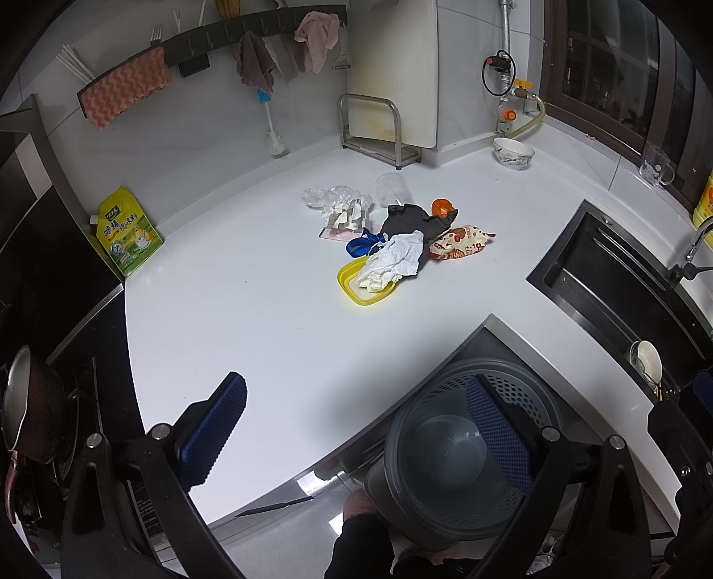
Distance of the point at (429, 272) from the lens in centimeters? Roughly is fine. -> 38 cm
What's farther from the viewpoint: the point at (489, 336) or the point at (195, 203)? -> The point at (195, 203)
What is the depth value of the point at (430, 457) in centimeters? Roughly is fine. -> 49 cm
does the camera sit more than 80 cm from the point at (306, 342) -> No
Let me know whether the point at (472, 81) is farther from the camera than 94 cm. -> No
If I'm looking through this camera, how far away is the point at (221, 466) in centimeters? Roughly is fine. -> 24 cm
